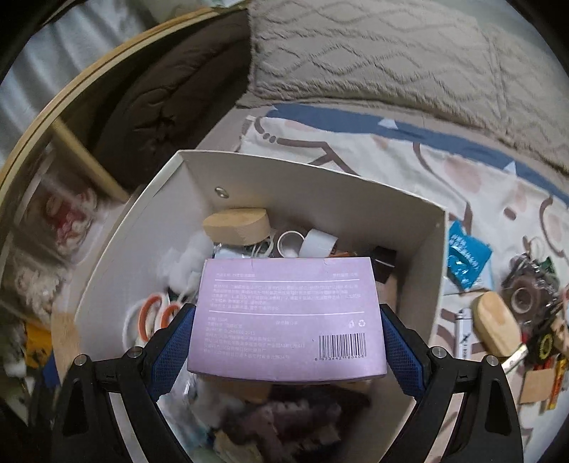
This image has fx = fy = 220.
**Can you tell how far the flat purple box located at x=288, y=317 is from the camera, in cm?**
9.9 cm

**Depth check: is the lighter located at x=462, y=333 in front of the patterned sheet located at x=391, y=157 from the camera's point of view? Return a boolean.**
true

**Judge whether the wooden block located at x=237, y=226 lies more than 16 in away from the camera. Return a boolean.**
false

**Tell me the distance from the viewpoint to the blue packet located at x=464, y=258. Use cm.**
18.1 cm

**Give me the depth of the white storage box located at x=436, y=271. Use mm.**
117 mm

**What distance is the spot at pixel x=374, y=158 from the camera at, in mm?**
286 mm

